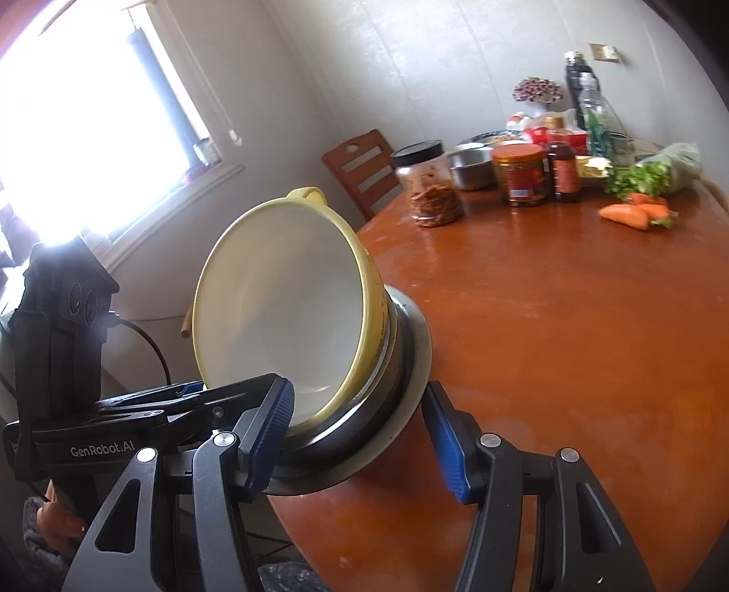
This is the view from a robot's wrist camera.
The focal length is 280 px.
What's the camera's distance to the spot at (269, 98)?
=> 0.970 m
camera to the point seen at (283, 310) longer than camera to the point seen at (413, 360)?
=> Yes
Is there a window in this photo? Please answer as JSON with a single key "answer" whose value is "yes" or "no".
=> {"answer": "yes"}
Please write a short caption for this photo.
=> Gripper holding stacked bowls by a wooden table
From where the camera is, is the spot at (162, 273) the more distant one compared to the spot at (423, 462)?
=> Yes
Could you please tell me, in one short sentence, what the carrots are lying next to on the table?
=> The carrots are next to some leafy green vegetables.
